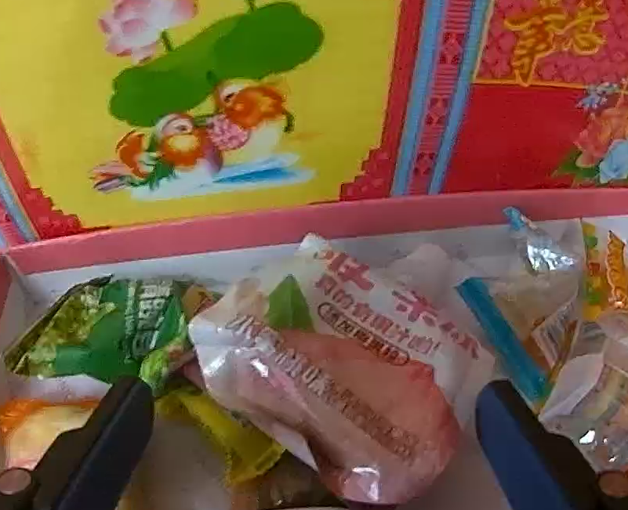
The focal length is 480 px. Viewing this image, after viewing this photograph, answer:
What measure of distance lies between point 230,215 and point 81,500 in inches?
4.22

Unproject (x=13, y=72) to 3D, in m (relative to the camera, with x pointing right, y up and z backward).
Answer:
(-0.080, 0.049, -0.103)

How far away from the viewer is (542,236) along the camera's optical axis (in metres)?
0.16

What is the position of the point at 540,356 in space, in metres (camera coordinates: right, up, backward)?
(0.077, -0.035, -0.149)

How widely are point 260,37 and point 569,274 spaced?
0.13 meters

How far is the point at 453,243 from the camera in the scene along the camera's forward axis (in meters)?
0.18

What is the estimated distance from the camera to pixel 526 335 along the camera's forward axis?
0.493ft

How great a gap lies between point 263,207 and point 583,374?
0.398ft

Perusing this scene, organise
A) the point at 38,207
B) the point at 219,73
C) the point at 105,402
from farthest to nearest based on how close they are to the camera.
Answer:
the point at 38,207
the point at 219,73
the point at 105,402

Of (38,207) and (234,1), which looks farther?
(38,207)

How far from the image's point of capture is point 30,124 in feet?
0.39

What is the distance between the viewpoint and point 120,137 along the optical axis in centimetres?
12.9

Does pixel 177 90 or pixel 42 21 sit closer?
pixel 42 21

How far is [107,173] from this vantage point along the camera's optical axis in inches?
5.42

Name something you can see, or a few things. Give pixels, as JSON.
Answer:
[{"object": "pink pouch", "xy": [356, 385]}]

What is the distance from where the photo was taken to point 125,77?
114mm

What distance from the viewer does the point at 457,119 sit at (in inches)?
5.63
